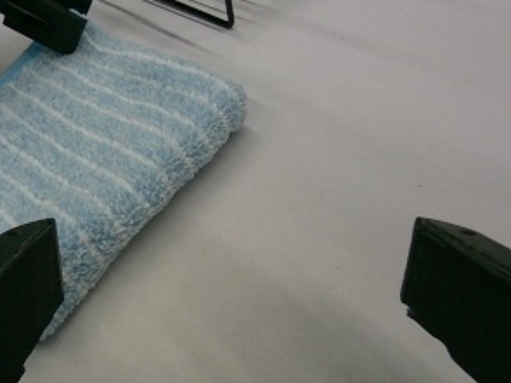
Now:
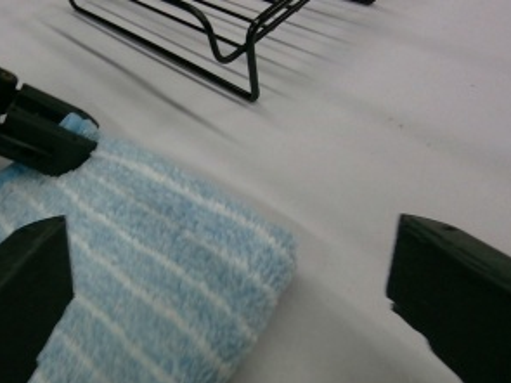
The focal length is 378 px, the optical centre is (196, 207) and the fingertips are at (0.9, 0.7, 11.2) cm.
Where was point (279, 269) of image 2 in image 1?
[231, 104]
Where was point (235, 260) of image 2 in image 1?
[200, 97]
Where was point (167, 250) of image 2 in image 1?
[153, 100]
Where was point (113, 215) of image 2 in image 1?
[115, 87]
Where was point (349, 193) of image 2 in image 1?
[296, 81]
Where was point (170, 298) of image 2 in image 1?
[154, 123]
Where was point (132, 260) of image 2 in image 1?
[128, 109]
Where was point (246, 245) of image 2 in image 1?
[208, 88]
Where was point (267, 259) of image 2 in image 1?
[222, 96]
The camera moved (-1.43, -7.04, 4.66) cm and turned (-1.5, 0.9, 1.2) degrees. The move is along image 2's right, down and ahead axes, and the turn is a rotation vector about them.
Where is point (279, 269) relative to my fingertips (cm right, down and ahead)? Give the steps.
Same point in image 1: (231, 104)
Lens distortion: small
Without the rotation = (231, 104) rotated by (1.5, -0.9, -1.2) degrees = (223, 93)
Disparity in y = 93 - 269 = -176 px
Pixels from centre = 93 - 207 = -114 px
Depth = (focal length * move down - pixels from centre * move ahead) / disparity = (378 * (-7.04) - (-114) * 4.66) / (-176) = (-2661.12 - (-531.24)) / (-176) = -2129.88 / (-176) = 12.1 cm
Right of the camera = (x - centre x) * depth / focal length = (279 - 196) * 12.1 / 378 = 2.7 cm
Down from the camera = (y - centre y) * depth / focal length = (269 - 207) * 12.1 / 378 = 2.0 cm
Offset = (right, down, depth) - fingertips = (2.7, 2.0, 12.1) - (0.9, 0.7, 11.2) = (1.8, 1.3, 0.9) cm
Between the fingers? maybe
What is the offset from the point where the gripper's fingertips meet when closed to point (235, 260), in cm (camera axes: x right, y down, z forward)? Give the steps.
Same point in image 1: (200, 97)
Lens distortion: small
Without the rotation = (200, 97) rotated by (1.5, -0.9, -1.2) degrees = (192, 86)
Disparity in y = 86 - 260 = -174 px
Pixels from centre = 86 - 207 = -121 px
Depth = (focal length * move down - pixels from centre * move ahead) / disparity = (378 * (-7.04) - (-121) * 4.66) / (-174) = (-2661.12 - (-563.86)) / (-174) = -2097.26 / (-174) = 12.1 cm
Right of the camera = (x - centre x) * depth / focal length = (235 - 196) * 12.1 / 378 = 1.2 cm
Down from the camera = (y - centre y) * depth / focal length = (260 - 207) * 12.1 / 378 = 1.7 cm
Offset = (right, down, depth) - fingertips = (1.2, 1.7, 12.1) - (0.9, 0.7, 11.2) = (0.3, 1.0, 0.9) cm
Between the fingers? maybe
